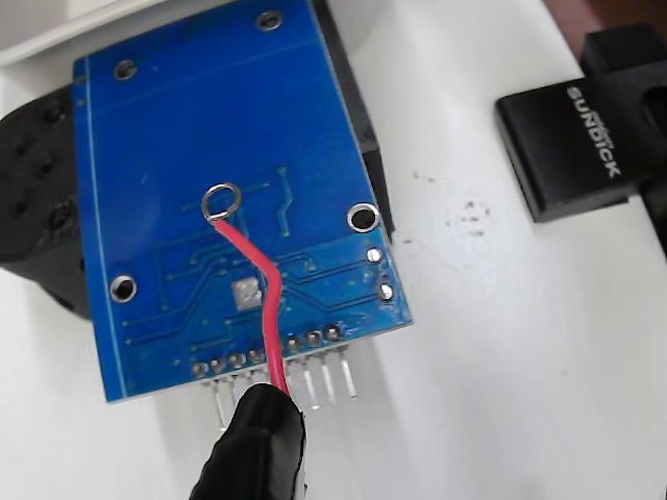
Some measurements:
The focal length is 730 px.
i need the depth for the white table seen at [500, 344]
Options: 2.9 inches | 10.1 inches | 4.4 inches | 6.7 inches
10.1 inches

Looking at this photo, what's the depth of the surface at [614, 152]?
Options: 10.5 inches | 21.1 inches | 14.9 inches
10.5 inches

If I'm looking through this camera, how far away is the board seen at [208, 136]?
Options: 4.6 inches | 8.5 inches
8.5 inches

How much further away from here is the black block marked sundick seen at [572, 126] than the surface at [257, 118]?
Options: 10.9 inches | 1.0 inches | 5.0 inches | 2.3 inches
2.3 inches

